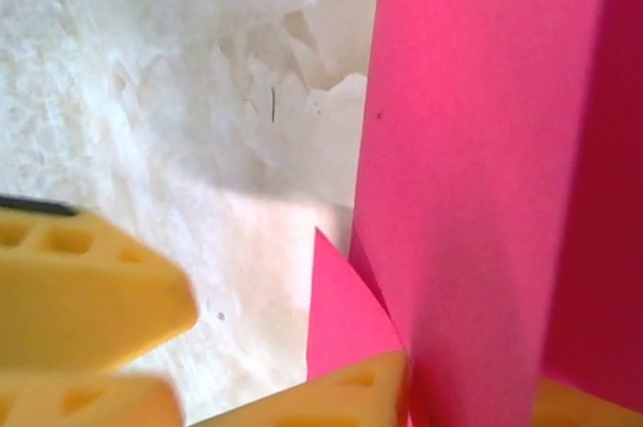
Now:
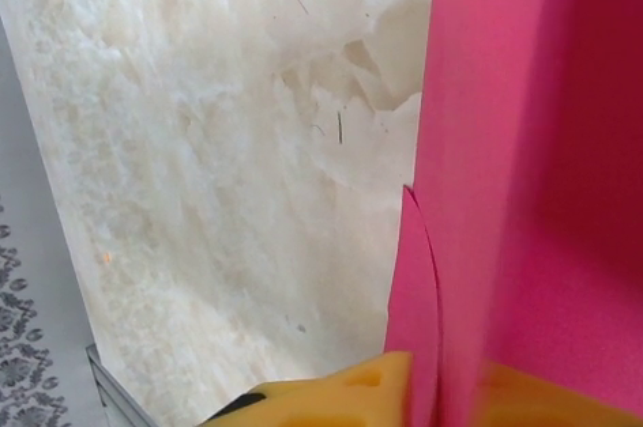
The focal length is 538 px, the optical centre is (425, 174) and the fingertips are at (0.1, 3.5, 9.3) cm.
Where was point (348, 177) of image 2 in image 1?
[277, 159]
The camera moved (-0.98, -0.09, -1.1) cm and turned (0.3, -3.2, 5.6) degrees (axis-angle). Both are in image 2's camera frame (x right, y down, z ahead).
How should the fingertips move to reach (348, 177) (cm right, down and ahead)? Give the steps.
Same point in image 1: (277, 159)
Lens distortion: small
Corrected for the turn = (277, 159) rotated by (-0.3, 3.2, -5.6) degrees = (308, 175)
Shift in x = 308 - 348 = -40 px
Pixels from centre = 308 - 425 = -117 px
Depth = (focal length * move right - pixels from centre * move ahead) / shift = (538 * (-0.98) - (-117) * (-1.1)) / (-40) = (-527.24 - 128.7) / (-40) = -655.94 / (-40) = 16.4 cm
Right of the camera = (x - centre x) * depth / focal length = (348 - 425) * 16.4 / 538 = -2.3 cm
Down from the camera = (y - centre y) * depth / focal length = (177 - 174) * 16.4 / 538 = 0.1 cm
Offset = (right, down, depth) - fingertips = (-2.3, 0.1, 16.4) - (0.1, 3.5, 9.3) = (-2.4, -3.4, 7.1) cm
If I closed now, would that point be between the fingertips? no
